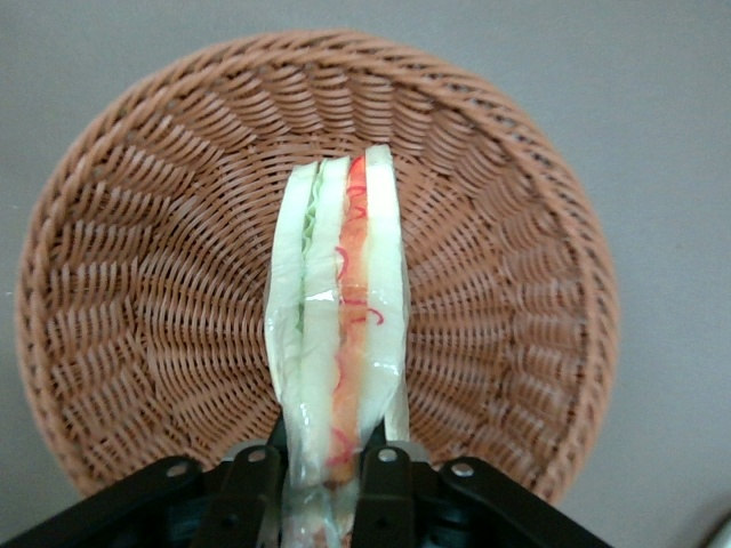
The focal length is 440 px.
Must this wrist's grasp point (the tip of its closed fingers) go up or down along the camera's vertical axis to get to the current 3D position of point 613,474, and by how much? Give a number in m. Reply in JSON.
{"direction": "down", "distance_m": 0.074}

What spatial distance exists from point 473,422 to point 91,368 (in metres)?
0.218

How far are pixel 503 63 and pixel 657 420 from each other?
239 millimetres

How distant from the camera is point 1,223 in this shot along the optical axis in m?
0.260

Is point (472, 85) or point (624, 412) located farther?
point (624, 412)

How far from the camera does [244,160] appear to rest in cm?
24.3

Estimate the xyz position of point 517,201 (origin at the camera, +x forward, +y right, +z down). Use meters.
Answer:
(0.218, 0.073, -0.039)

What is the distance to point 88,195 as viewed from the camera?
0.211 m

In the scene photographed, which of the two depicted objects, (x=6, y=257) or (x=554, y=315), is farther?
(x=6, y=257)

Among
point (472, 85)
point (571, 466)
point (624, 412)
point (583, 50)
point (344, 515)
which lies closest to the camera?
point (344, 515)

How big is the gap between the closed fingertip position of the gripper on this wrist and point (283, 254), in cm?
6.5

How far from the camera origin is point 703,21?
0.241 meters

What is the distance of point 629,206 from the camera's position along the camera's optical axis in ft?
0.845

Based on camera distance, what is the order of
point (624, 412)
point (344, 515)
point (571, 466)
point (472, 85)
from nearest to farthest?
point (344, 515) < point (472, 85) < point (571, 466) < point (624, 412)

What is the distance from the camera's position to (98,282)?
238 millimetres

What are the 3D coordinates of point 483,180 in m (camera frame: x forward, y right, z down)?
(0.227, 0.059, -0.051)

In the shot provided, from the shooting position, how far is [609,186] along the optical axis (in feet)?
0.839

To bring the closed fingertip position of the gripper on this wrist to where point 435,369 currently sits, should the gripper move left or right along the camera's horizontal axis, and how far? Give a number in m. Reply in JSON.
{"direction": "right", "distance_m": 0.051}

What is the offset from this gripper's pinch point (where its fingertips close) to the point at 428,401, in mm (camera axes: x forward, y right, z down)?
(95, 47, 18)

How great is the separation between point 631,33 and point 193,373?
0.314 metres

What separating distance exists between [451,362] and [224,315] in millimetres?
134

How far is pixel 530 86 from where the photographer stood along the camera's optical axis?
0.810ft

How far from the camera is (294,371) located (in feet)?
0.476

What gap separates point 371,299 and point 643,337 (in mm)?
206

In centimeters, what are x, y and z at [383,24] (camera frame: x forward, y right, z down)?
(24.2, 0.8, -14.0)

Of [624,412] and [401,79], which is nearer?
[401,79]

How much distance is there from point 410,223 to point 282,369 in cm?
12.5
